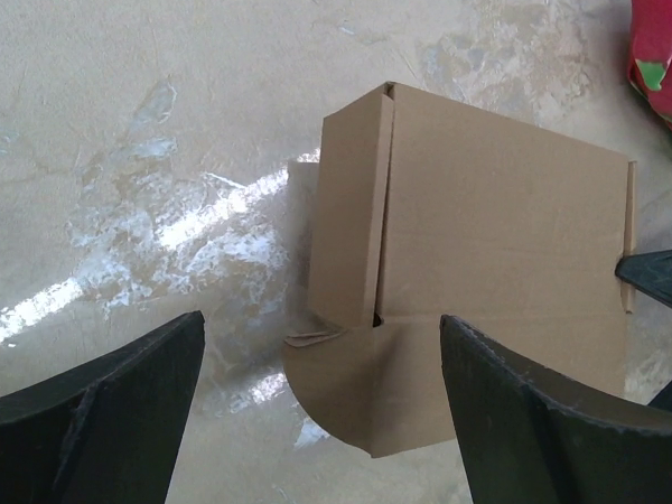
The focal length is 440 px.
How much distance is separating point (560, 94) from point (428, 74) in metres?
0.104

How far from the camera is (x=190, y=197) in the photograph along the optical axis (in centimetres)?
22.4

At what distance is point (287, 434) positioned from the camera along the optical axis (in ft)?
0.762

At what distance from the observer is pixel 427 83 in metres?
0.268

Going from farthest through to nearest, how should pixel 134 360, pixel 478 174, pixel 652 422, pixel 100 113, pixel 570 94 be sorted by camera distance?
pixel 570 94
pixel 100 113
pixel 478 174
pixel 134 360
pixel 652 422

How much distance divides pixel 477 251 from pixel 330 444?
0.439 ft

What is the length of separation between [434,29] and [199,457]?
0.280 metres

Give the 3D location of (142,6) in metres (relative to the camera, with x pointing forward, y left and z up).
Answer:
(0.222, 0.098, 0.125)

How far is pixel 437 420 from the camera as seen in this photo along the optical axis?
0.177m

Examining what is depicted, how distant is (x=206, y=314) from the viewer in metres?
0.223

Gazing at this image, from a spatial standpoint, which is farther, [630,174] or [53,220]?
[630,174]

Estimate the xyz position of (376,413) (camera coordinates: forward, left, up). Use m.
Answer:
(0.162, -0.015, -0.060)

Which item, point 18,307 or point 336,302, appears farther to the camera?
point 18,307

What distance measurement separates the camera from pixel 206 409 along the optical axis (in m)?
0.221

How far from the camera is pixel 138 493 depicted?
101mm

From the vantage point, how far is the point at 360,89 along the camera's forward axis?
0.254 metres

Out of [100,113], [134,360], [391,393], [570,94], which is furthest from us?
[570,94]

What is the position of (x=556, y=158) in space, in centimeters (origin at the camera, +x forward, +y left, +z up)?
(21.4, -11.0, 4.7)

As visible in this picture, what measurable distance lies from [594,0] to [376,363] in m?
0.323

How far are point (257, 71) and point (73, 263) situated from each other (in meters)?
0.135

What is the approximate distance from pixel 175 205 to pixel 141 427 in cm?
14.0

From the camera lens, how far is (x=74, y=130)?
0.210 meters

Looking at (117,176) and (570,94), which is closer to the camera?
(117,176)
